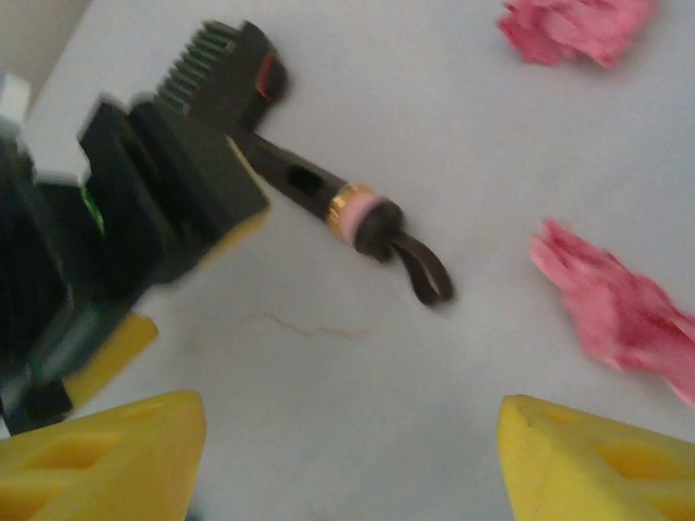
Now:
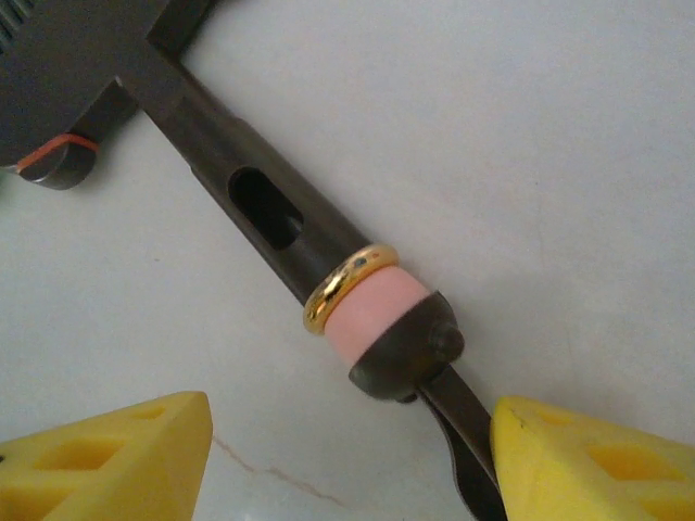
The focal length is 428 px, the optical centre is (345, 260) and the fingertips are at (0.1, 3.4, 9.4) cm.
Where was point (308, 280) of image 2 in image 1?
[325, 204]
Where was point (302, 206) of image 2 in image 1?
[320, 175]
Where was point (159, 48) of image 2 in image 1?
[242, 127]
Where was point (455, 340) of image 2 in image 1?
[398, 212]
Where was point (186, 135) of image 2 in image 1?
[260, 161]
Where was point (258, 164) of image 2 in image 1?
[297, 163]
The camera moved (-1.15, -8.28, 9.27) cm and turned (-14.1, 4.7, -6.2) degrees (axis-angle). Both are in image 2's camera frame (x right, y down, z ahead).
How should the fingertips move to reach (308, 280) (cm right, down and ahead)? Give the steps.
Same point in image 1: (325, 204)
Lens distortion: small
Without the rotation = (325, 204) rotated by (14.1, -4.7, 6.2) degrees = (300, 86)
Shift in y = 86 − 280 = -194 px
Pixels from centre = 86 − 260 = -174 px
Depth = (focal length × move down − pixels from centre × move ahead) ÷ shift = (428 × (-8.28) − (-174) × 9.27) ÷ (-194) = (-3543.84 − (-1612.98)) ÷ (-194) = -1930.86 ÷ (-194) = 10.0 cm
Right of the camera = (x − centre x) × depth ÷ focal length = (308 − 345) × 10.0 ÷ 428 = -0.9 cm
Down from the camera = (y − centre y) × depth ÷ focal length = (280 − 260) × 10.0 ÷ 428 = 0.5 cm
Offset = (right, down, depth) − fingertips = (-0.9, 0.5, 10.0) − (0.1, 3.4, 9.4) = (-1.0, -2.9, 0.6) cm
Between the fingers? no
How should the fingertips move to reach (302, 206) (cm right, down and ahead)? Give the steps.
Same point in image 1: (320, 175)
Lens distortion: small
Without the rotation = (320, 175) rotated by (14.1, -4.7, 6.2) degrees = (297, 52)
Shift in y = 52 − 206 = -154 px
Pixels from centre = 52 − 260 = -208 px
Depth = (focal length × move down − pixels from centre × move ahead) ÷ shift = (428 × (-8.28) − (-208) × 9.27) ÷ (-154) = (-3543.84 − (-1928.16)) ÷ (-154) = -1615.68 ÷ (-154) = 10.5 cm
Right of the camera = (x − centre x) × depth ÷ focal length = (302 − 345) × 10.5 ÷ 428 = -1.1 cm
Down from the camera = (y − centre y) × depth ÷ focal length = (206 − 260) × 10.5 ÷ 428 = -1.3 cm
Offset = (right, down, depth) − fingertips = (-1.1, -1.3, 10.5) − (0.1, 3.4, 9.4) = (-1.2, -4.7, 1.1) cm
Between the fingers? no
